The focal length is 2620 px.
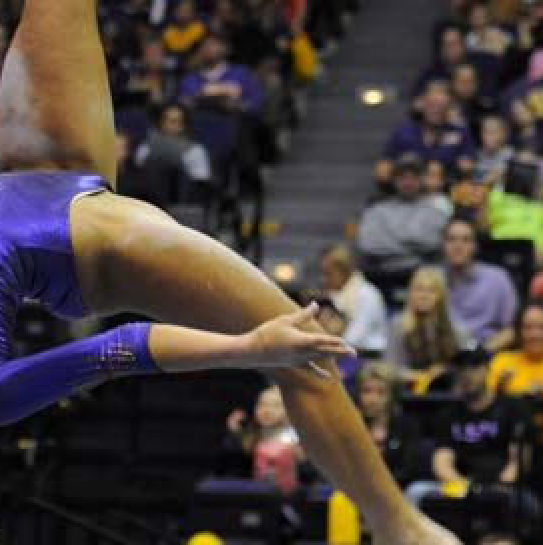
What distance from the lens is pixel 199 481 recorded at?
38.5 feet

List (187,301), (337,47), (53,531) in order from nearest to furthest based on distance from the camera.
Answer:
(187,301) → (53,531) → (337,47)

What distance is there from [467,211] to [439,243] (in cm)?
44

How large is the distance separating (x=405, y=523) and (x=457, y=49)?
10437mm

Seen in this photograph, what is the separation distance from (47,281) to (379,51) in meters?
13.4

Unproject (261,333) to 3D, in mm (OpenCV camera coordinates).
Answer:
(-19, 117, 5037)

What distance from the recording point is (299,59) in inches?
705

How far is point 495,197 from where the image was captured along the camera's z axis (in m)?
13.9

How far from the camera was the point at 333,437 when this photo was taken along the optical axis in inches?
228

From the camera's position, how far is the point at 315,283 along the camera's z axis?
46.5 feet

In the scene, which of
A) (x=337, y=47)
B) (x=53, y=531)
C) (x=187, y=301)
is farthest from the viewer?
(x=337, y=47)

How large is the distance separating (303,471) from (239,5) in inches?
251

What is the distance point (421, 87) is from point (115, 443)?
387 cm

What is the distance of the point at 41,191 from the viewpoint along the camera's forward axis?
19.2 feet

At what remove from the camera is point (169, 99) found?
1575 centimetres

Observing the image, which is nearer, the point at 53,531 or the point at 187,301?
the point at 187,301

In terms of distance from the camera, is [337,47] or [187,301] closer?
[187,301]

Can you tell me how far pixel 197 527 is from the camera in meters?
11.1

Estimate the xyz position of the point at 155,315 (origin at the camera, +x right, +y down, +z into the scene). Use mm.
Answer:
(-253, 94, 5718)

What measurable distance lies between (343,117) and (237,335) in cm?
1269

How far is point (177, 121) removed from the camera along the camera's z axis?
14604 mm

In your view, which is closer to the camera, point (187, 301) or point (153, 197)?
point (187, 301)

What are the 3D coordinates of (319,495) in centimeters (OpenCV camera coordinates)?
(20, 94, 1111)
